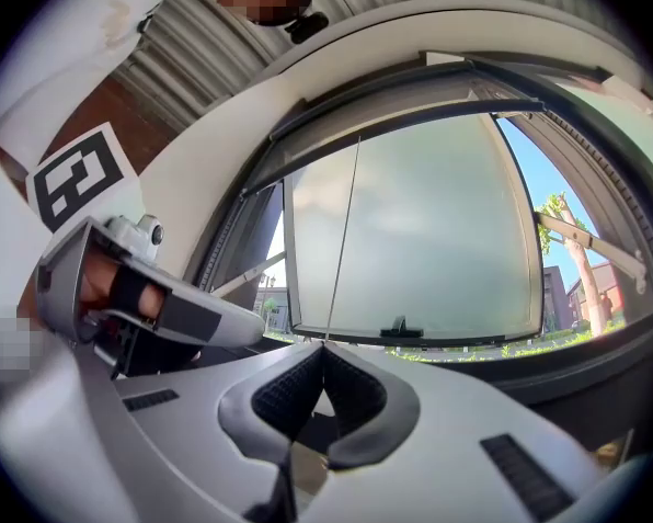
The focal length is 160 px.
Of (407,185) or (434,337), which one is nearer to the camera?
(434,337)

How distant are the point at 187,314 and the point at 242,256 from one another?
0.442m

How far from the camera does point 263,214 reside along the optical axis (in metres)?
0.567

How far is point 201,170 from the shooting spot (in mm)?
403

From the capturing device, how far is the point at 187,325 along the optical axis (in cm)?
7.6

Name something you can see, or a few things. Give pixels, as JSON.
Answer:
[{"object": "cord", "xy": [343, 242]}]

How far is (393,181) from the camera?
48.4 centimetres

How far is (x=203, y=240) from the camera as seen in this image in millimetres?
405

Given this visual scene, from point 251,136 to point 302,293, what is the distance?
700mm

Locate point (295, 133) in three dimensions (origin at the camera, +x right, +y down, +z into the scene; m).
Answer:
(-0.133, -0.551, 0.600)

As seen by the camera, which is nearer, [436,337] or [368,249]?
[436,337]

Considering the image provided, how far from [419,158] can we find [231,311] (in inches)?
24.42

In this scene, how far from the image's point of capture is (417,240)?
43.4 cm

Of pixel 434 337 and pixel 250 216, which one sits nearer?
pixel 434 337

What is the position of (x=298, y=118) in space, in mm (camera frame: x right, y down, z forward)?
(-117, -601, 566)

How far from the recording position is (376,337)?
43.4cm

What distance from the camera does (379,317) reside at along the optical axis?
18.01 inches

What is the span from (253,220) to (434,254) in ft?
1.849
